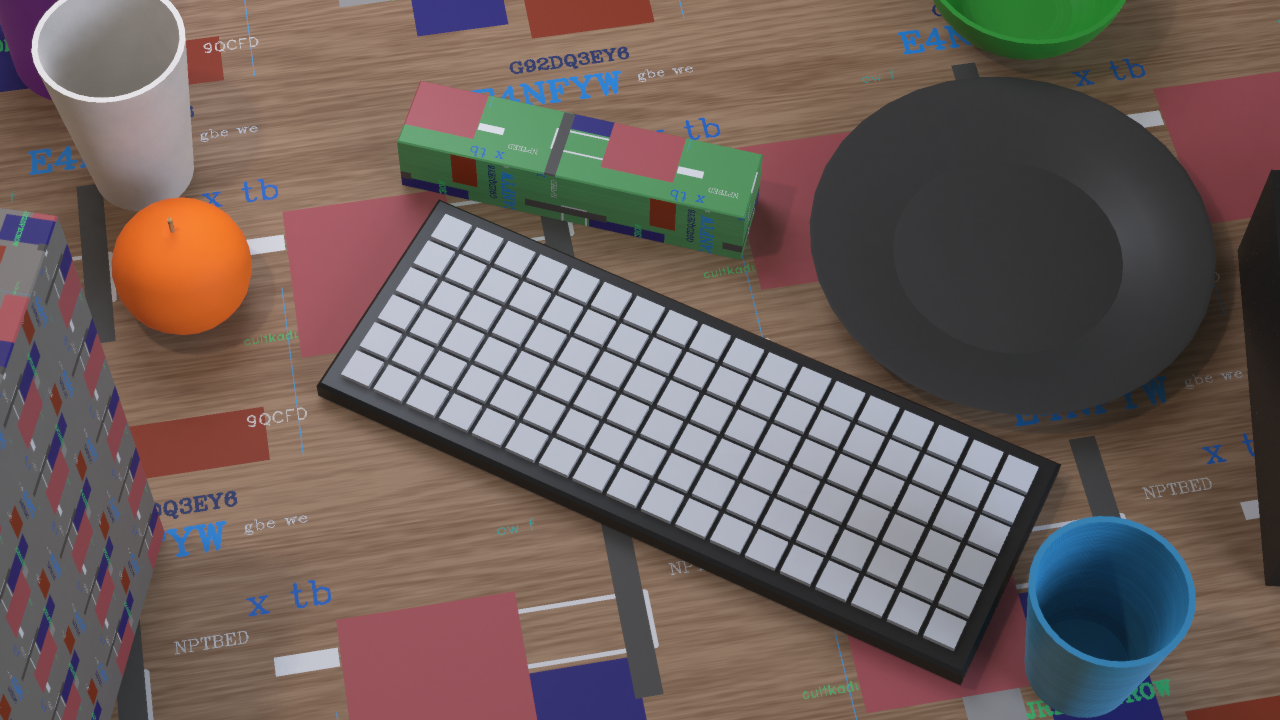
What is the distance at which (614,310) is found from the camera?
1254mm

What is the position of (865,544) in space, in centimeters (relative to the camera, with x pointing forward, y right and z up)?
(118.7, 11.1, -9.1)

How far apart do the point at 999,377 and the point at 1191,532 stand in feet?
0.41

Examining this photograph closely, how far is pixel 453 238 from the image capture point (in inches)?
50.20

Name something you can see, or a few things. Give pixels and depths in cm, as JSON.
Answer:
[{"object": "cup", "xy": [1103, 613], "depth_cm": 117.3}, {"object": "keyboard", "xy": [696, 438], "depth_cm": 121.6}]

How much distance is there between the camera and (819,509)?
1.20 m

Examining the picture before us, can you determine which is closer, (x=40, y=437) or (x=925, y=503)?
(x=40, y=437)

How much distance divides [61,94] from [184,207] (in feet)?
0.27

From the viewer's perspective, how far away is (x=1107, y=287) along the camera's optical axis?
1282 mm

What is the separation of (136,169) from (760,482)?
366 millimetres

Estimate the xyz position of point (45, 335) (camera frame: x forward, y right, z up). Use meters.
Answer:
(0.968, -0.239, 0.010)

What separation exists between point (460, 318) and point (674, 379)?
4.57 inches

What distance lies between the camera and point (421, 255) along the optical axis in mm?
1269

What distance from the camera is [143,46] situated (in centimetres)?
127.0

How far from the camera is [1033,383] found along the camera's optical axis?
1.24m

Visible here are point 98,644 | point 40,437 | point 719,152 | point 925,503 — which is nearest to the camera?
point 40,437

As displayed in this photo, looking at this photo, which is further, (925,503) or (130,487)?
(925,503)

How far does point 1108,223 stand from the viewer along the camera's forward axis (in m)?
1.30
